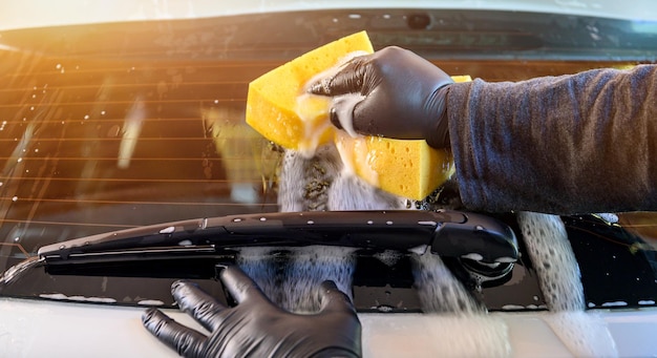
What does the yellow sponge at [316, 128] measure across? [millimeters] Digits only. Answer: 113
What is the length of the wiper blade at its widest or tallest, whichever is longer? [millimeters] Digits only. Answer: 382
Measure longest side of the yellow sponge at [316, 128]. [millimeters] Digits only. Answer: 203
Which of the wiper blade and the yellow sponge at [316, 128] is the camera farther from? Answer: yellow sponge
